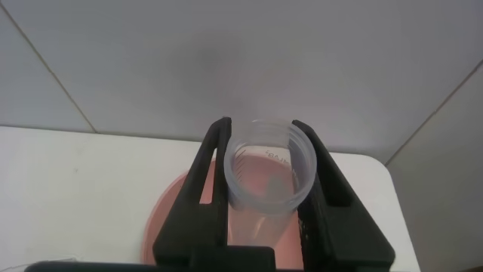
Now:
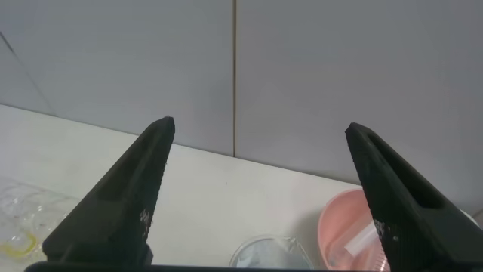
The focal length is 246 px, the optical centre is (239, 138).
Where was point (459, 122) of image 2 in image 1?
[346, 41]
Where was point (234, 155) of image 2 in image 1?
[94, 131]
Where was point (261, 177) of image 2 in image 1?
[127, 156]
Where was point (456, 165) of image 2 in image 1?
[359, 105]
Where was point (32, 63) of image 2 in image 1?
out of view
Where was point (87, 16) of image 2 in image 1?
out of view
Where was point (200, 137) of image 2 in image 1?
[38, 114]
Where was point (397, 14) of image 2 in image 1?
out of view
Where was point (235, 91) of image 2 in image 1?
[25, 34]
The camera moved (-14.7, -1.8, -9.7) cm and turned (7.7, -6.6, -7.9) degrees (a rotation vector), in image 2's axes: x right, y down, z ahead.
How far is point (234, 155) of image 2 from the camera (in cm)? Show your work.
Match in image 1: (94, 131)
Lens distortion: small
With the camera's turn undone = (94, 131) rotated by (-7.7, 6.6, 7.9) degrees = (130, 147)
Shift in x = 130 - 234 = -104 px
Pixels from centre = 130 - 239 = -109 px
Depth = (focal length · move right - pixels from centre · move ahead) / shift = (246 · (-14.7) - (-109) · (-9.7)) / (-104) = (-3616.2 - 1057.3) / (-104) = -4673.5 / (-104) = 44.9 cm
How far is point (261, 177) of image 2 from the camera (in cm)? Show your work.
Match in image 1: (127, 156)
Lens distortion: small
With the camera's turn undone = (127, 156) rotated by (-7.7, 6.6, 7.9) degrees = (155, 175)
Shift in x = 155 - 261 = -106 px
Pixels from centre = 155 - 239 = -84 px
Depth = (focal length · move right - pixels from centre · move ahead) / shift = (246 · (-14.7) - (-84) · (-9.7)) / (-106) = (-3616.2 - 814.8) / (-106) = -4431 / (-106) = 41.8 cm
